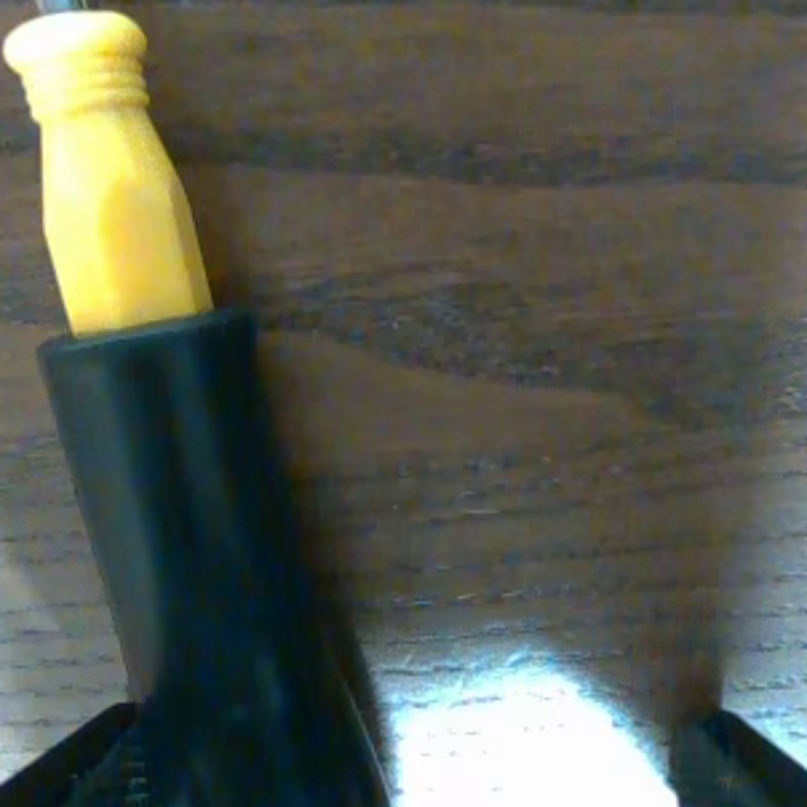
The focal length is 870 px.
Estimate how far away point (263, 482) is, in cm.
7.5
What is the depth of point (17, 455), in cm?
8.9
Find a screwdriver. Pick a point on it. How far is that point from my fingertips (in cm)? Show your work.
Where the fingertips would meet: pixel (417, 754), depth ≈ 9.5 cm
Screwdriver: pixel (263, 762), depth ≈ 7.7 cm
Ahead = object depth - fingertip depth = 7.7 - 9.5 = -1.8 cm
Right of the fingertips ≈ -1.4 cm
Down from the fingertips ≈ -0.6 cm
Distance = sqrt(ahead^2 + right^2 + down^2) = sqrt((-1.8)^2 + (-1.4)^2 + (-0.6)^2) = 2.4 cm
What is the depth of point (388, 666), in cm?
9.5
